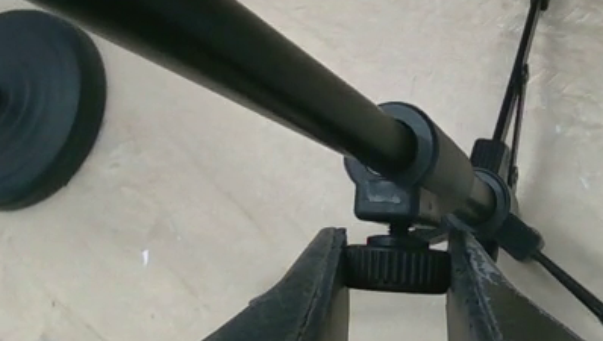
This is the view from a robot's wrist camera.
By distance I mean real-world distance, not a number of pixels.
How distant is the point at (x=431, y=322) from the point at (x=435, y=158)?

The real-world distance between the point at (x=435, y=158) and the point at (x=431, y=322) is approximately 6.6 inches.

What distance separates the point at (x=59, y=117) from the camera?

Seen from the camera, the point at (x=59, y=117) lies at a depth of 13.8 inches.

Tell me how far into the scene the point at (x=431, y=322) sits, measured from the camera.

The scene depth at the point at (x=431, y=322) is 10.8 inches.

